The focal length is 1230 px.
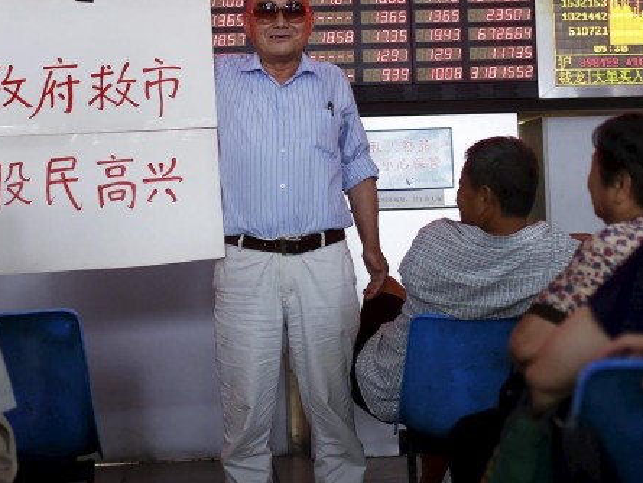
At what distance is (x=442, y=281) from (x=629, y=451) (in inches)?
61.3

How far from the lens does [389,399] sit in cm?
331

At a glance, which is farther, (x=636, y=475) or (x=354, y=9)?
(x=354, y=9)

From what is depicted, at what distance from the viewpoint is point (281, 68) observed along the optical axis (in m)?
3.63

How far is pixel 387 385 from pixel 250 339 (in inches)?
17.5

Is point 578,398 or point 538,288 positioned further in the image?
point 538,288

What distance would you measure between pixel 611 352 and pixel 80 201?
2039 mm

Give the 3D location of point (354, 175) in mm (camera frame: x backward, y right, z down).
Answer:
(-3734, 101, -201)

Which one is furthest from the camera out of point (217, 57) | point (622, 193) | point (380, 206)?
point (380, 206)

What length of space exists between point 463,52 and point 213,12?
89cm

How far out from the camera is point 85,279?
471 cm

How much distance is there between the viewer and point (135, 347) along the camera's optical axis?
187 inches

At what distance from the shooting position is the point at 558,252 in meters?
3.11

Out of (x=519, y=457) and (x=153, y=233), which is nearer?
(x=519, y=457)

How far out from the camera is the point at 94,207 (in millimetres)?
3354

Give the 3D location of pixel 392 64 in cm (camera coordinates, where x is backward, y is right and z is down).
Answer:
(-428, 25, -62)

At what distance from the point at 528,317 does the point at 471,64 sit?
7.59ft

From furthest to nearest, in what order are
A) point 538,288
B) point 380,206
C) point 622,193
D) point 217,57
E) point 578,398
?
1. point 380,206
2. point 217,57
3. point 538,288
4. point 622,193
5. point 578,398

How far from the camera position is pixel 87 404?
280cm

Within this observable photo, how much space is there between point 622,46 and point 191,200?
179 cm

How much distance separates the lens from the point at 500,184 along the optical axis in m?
3.08

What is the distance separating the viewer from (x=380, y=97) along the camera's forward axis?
4.26m

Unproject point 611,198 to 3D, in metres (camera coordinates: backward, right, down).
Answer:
(-2.44, 0.58, -0.09)
